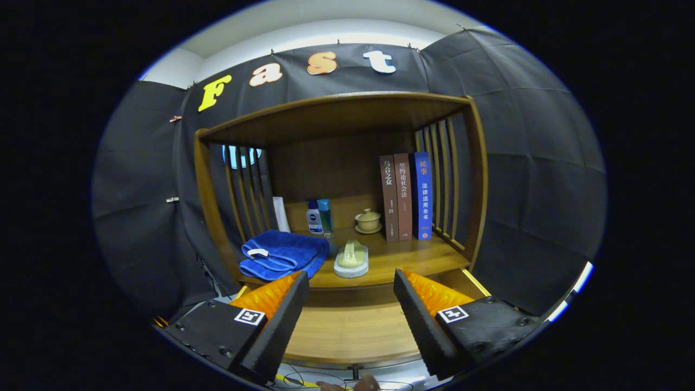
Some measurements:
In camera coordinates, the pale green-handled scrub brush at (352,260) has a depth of 0.34 m.
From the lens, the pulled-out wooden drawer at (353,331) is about 0.27 m away.
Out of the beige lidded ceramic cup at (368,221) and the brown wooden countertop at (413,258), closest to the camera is the brown wooden countertop.
